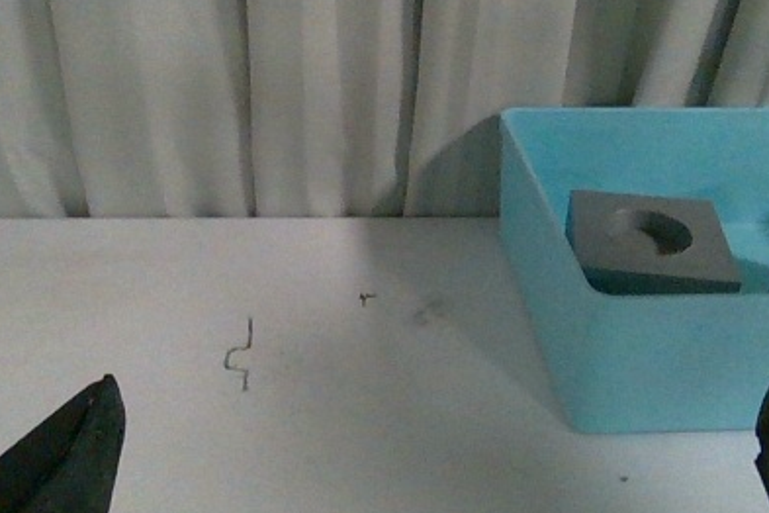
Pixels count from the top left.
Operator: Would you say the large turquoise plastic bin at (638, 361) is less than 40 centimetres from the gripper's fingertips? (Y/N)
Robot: Y
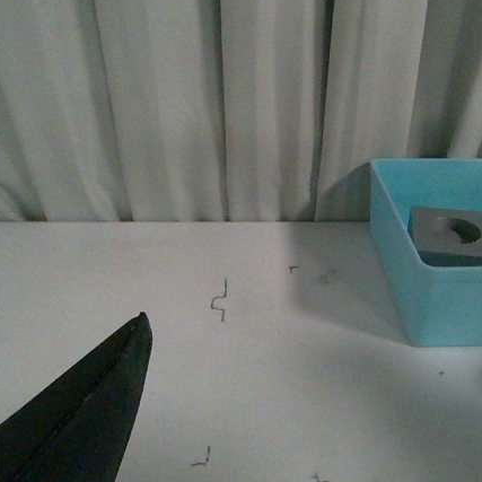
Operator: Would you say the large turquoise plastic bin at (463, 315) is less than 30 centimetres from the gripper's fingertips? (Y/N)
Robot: N
